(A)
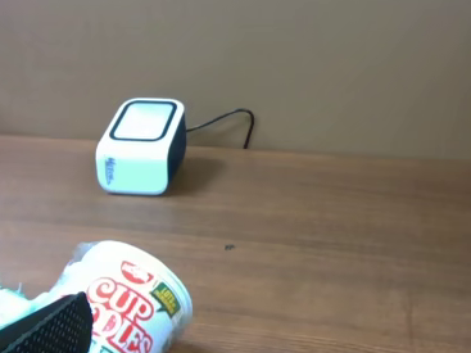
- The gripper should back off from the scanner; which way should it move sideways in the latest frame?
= right
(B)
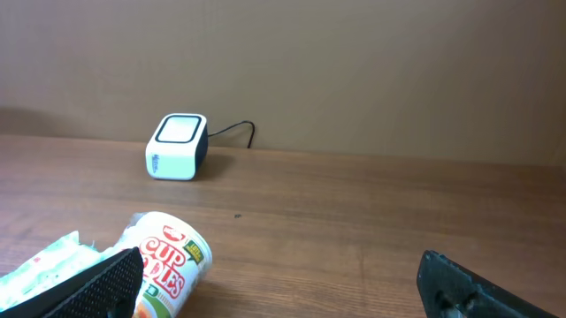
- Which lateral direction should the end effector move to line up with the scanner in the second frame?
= left
